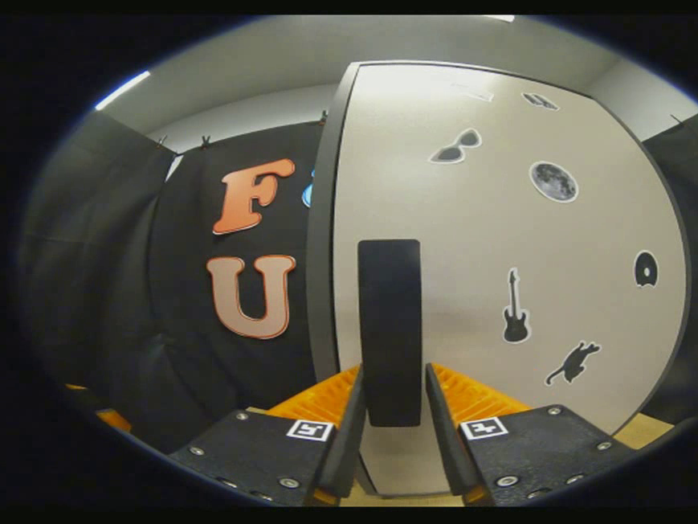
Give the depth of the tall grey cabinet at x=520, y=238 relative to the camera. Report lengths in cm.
approximately 14.5 cm
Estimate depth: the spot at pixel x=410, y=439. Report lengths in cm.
approximately 13.8 cm
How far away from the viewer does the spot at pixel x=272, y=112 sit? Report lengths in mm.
approximately 1204 mm
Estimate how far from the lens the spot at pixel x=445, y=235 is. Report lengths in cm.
approximately 15.5 cm
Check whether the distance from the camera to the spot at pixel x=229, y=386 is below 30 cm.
no
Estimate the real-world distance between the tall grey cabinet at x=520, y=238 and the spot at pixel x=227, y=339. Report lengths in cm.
approximately 87.6 cm
